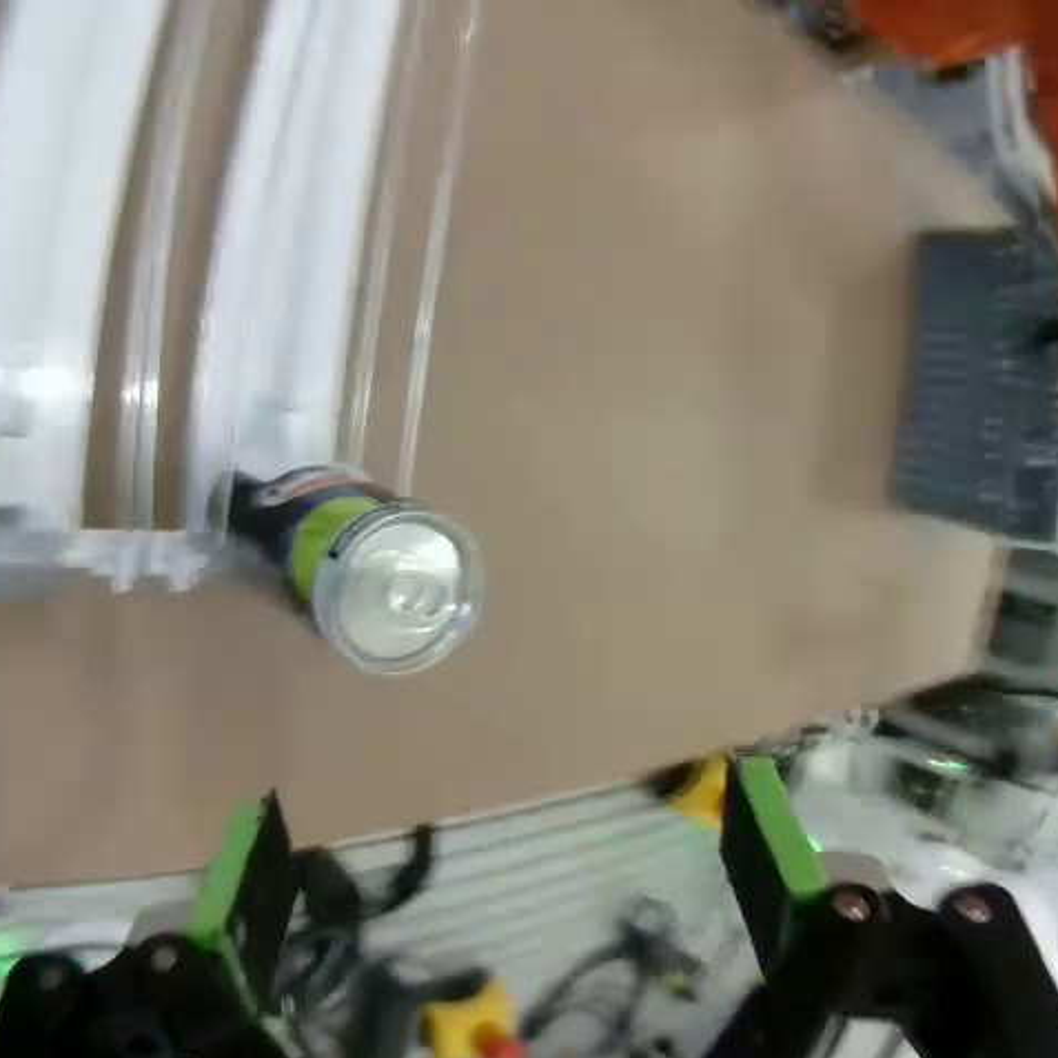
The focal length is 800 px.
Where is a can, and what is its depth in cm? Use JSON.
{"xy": [384, 575], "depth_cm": 24.8}
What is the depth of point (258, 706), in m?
0.39
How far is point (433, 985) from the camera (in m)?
0.68
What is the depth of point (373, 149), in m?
0.36
